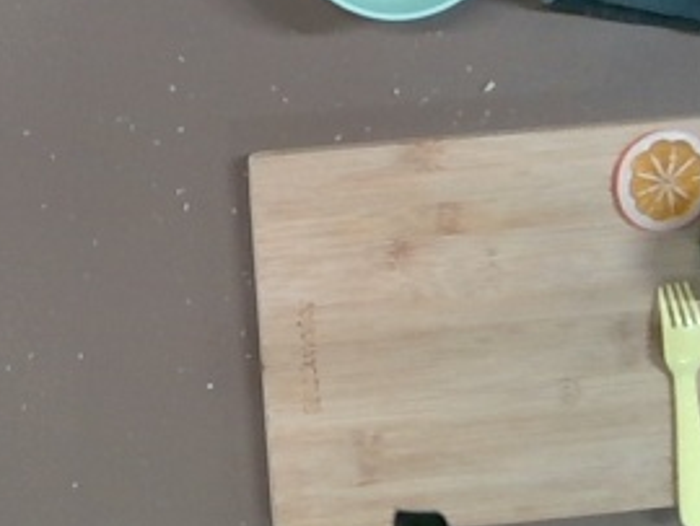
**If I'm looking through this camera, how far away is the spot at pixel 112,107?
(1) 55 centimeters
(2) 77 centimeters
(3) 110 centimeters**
1

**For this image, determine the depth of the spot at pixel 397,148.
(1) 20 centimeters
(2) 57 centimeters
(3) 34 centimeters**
2

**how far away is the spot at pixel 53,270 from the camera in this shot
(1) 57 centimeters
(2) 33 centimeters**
1

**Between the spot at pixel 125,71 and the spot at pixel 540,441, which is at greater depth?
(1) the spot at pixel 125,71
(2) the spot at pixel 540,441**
2

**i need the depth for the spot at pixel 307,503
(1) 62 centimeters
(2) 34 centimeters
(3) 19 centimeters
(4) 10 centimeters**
1

